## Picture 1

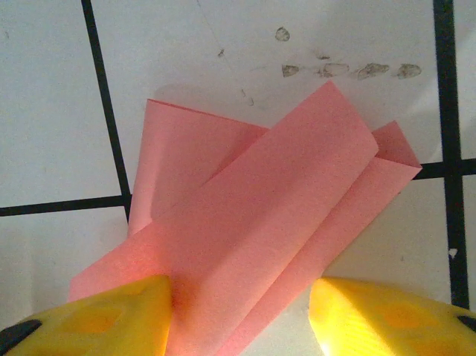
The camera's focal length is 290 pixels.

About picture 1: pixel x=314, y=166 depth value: 7.3 cm
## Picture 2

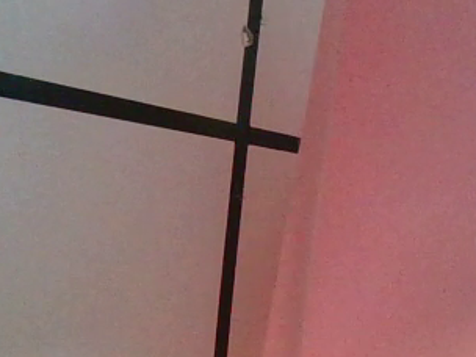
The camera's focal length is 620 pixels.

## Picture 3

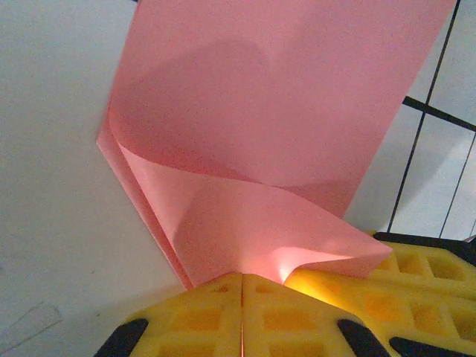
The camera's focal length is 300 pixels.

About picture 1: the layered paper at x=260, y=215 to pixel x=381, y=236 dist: 3.4 cm
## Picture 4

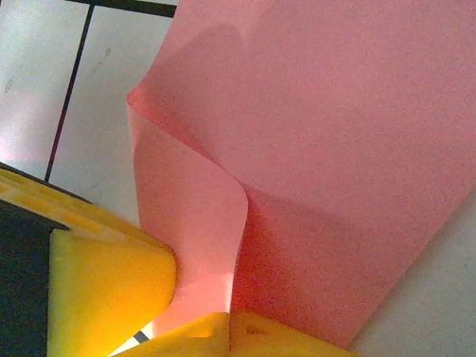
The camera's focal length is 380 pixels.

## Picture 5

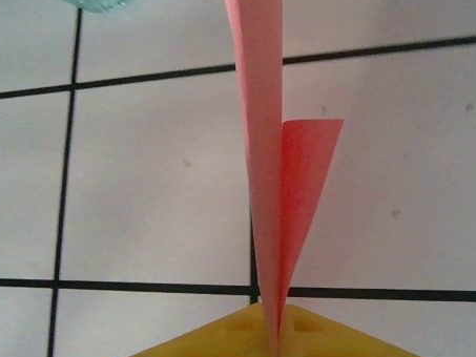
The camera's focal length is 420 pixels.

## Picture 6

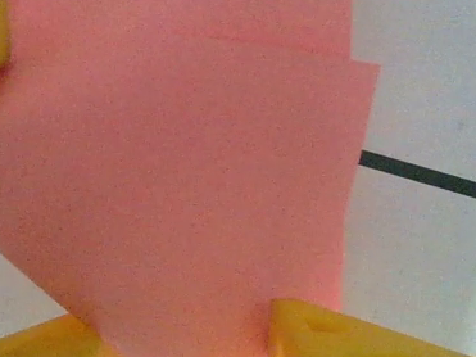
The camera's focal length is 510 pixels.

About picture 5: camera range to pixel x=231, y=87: 19.2 cm
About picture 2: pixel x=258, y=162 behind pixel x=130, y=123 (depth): 2.3 cm
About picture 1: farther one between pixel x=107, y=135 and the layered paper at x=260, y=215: pixel x=107, y=135
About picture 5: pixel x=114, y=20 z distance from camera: 22.1 cm
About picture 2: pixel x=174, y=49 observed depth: 12.4 cm
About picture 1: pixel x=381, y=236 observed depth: 8.1 cm
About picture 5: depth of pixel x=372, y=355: 6.7 cm
